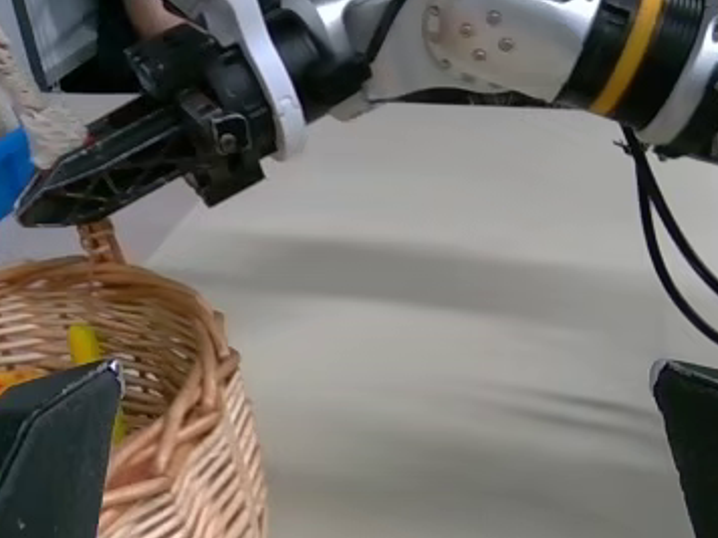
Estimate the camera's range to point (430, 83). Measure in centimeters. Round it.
33 centimeters
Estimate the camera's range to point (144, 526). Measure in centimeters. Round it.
22 centimeters
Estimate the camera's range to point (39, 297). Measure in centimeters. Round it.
36 centimeters
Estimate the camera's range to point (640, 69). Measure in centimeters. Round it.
31 centimeters
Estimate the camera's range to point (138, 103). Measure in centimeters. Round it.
32 centimeters
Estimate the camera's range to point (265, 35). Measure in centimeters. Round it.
31 centimeters
